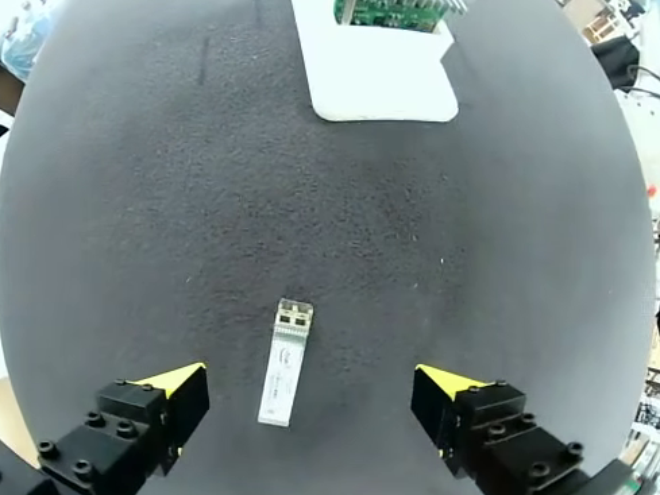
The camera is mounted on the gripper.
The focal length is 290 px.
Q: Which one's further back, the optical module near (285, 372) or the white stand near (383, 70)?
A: The white stand.
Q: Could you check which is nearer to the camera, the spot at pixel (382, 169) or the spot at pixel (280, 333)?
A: The spot at pixel (280, 333).
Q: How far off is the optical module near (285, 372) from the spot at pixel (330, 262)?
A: 51 mm.
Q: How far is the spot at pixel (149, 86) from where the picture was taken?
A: 120 mm.
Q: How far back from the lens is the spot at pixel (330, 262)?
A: 124 mm.
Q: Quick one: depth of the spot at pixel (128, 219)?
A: 113 mm.
